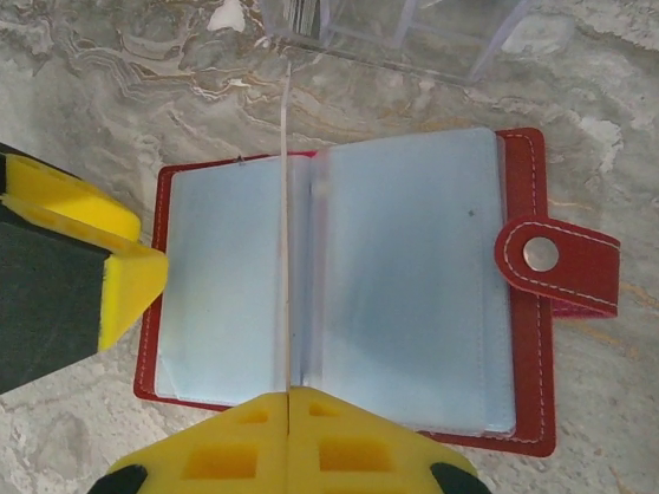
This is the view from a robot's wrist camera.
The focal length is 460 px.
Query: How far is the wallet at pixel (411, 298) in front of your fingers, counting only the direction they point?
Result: Only counting the approach direction, the wallet at pixel (411, 298) is forward of the fingertip plane by 2.2 in.
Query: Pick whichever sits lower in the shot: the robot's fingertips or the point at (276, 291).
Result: In the shot, the robot's fingertips appear lower than the point at (276, 291).
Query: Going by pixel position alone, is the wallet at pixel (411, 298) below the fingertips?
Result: No.
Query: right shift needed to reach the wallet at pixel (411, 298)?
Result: yes
